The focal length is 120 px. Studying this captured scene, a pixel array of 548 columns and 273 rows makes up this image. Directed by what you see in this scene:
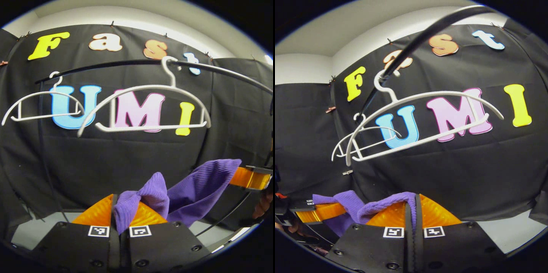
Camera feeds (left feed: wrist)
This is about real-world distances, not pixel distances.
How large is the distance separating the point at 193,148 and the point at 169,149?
281 millimetres

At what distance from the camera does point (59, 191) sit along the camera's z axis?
71.8cm

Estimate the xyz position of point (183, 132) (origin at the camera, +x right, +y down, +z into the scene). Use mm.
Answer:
(378, -33, 915)

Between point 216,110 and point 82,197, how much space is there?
1463 millimetres

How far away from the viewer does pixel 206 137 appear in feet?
3.339

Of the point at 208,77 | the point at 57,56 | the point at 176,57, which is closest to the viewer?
the point at 57,56

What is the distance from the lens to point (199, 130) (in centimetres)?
97.8

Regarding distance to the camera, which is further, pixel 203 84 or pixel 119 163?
pixel 203 84

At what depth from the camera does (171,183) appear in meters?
1.019

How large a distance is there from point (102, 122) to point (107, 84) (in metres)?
0.283

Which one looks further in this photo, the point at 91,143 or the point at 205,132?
the point at 205,132

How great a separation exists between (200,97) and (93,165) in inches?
41.76

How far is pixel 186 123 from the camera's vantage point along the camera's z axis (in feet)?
3.037

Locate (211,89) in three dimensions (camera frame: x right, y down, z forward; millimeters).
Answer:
(748, -502, 930)

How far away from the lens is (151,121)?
2.661 feet

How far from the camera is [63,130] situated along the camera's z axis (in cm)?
62.5

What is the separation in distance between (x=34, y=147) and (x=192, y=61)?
4.932 feet

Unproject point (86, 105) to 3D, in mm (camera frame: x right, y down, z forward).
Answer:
(-296, -213, 666)

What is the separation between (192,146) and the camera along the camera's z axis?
99.6cm

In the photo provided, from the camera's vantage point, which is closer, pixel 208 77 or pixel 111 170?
pixel 111 170

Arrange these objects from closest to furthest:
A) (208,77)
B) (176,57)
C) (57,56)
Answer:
(57,56) → (176,57) → (208,77)

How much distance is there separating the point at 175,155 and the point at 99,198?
0.742 m

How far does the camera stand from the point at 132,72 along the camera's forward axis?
27.75 inches
